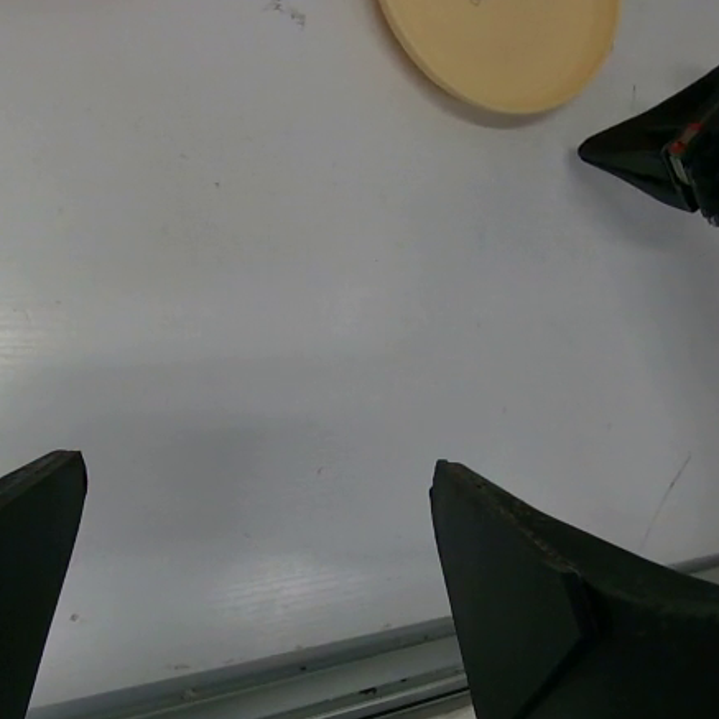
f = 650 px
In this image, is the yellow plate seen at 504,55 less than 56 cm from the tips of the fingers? Yes.
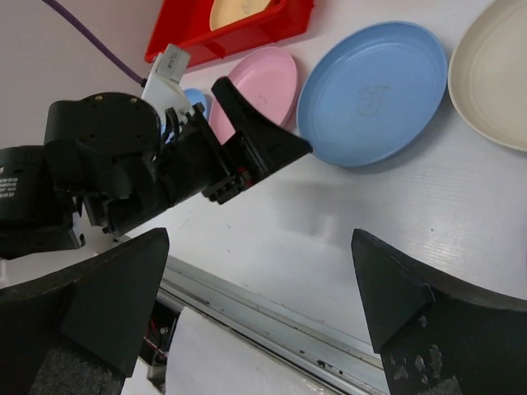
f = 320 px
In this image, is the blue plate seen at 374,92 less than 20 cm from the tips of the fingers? No.
